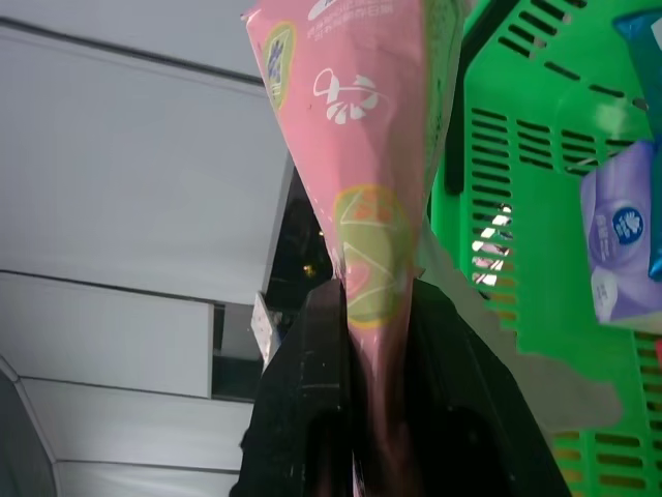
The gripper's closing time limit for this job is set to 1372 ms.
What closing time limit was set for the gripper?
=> 1372 ms
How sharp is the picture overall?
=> Somewhat soft, with a little blur.
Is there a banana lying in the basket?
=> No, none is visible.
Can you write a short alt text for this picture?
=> A dark gripper holds a colorful plastic packet near a shopping basket with packaged goods inside.
Report the depth value at pixel (364, 213).
=> 7.0 cm
the depth at the pink packet @ (363, 135)?
=> 7.7 cm
Depth-wise, which is further back, pixel (566, 148) or pixel (340, 328)?
=> pixel (566, 148)
